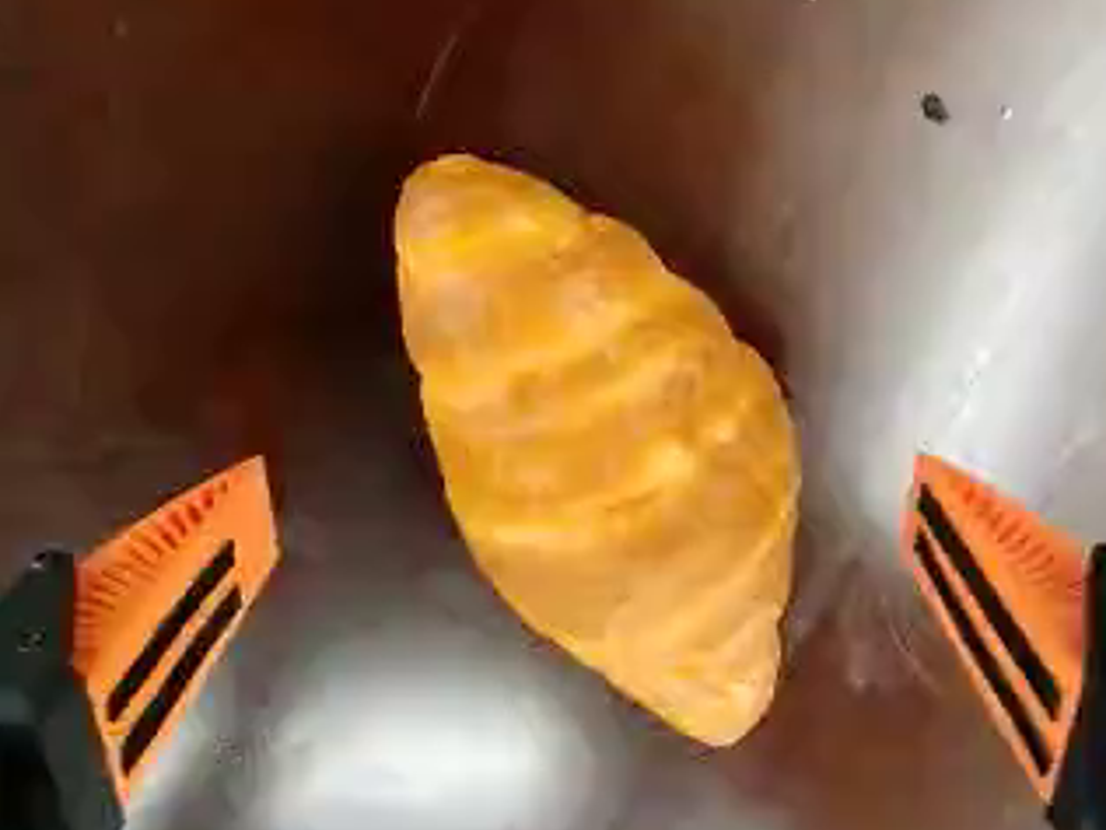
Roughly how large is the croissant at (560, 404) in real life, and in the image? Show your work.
Real span ≈ 11.0 cm
Edge pixels: (396, 241), (780, 624)
Apparent span = sqrt((780 - 396)^2 + (624 - 241)^2) = 542 px
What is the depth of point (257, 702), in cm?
19.6
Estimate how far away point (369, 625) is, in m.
0.195
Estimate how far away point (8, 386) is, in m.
0.165
